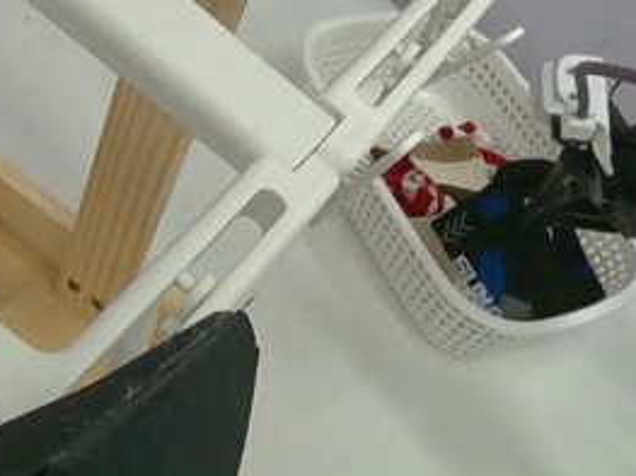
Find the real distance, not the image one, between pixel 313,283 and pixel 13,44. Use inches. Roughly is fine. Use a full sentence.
The actual distance between pixel 313,283 and pixel 13,44 is close to 13in.
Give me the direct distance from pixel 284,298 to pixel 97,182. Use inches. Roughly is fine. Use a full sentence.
Pixel 97,182 lies at a distance from pixel 284,298 of about 9in.
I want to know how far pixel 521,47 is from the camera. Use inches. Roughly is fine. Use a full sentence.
The z-distance from the camera to pixel 521,47 is 41in.
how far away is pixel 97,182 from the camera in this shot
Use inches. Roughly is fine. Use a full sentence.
In this image, the depth of pixel 97,182 is roughly 24in.
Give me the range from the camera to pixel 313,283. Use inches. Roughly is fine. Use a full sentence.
Relative to the camera, pixel 313,283 sits at a depth of 31in.
